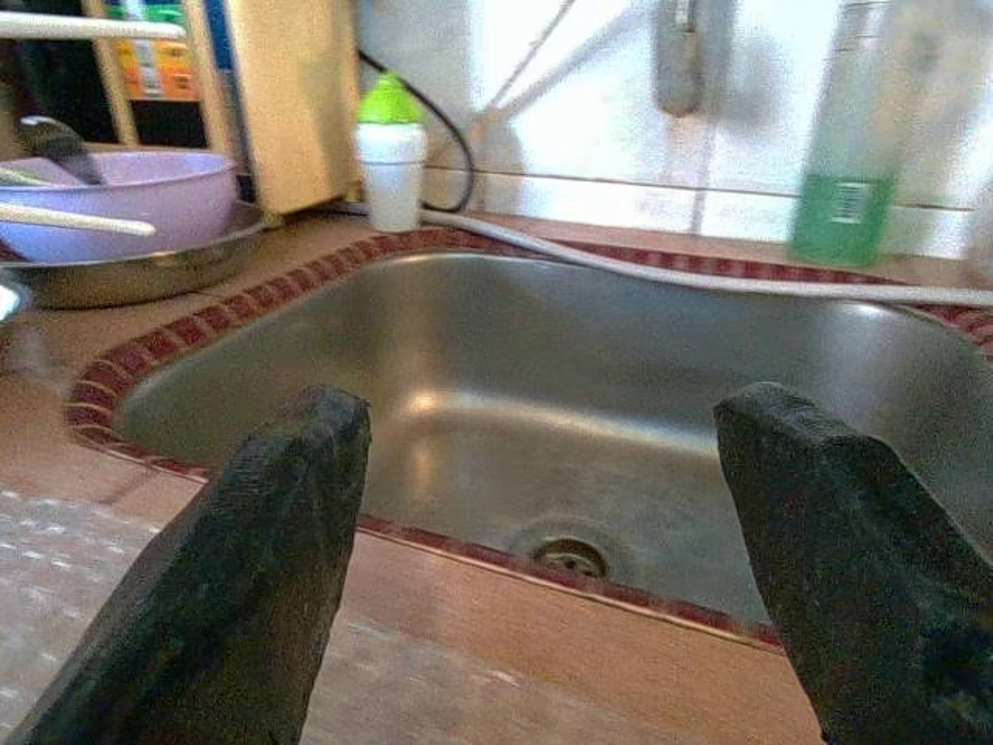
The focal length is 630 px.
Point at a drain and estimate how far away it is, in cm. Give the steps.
Position in the image: (570, 554)
Edges: (539, 547), (607, 563)
Apparent size = sqrt((607 - 539)**2 + (563 - 547)**2) = 70 px
Real size ~ 4.4 cm
Distance from the camera = focal length * real size / apparent size = 630 * 4.4 / 70 = 39.6 cm
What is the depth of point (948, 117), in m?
0.420
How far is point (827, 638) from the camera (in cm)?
7.2
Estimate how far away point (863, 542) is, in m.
0.065
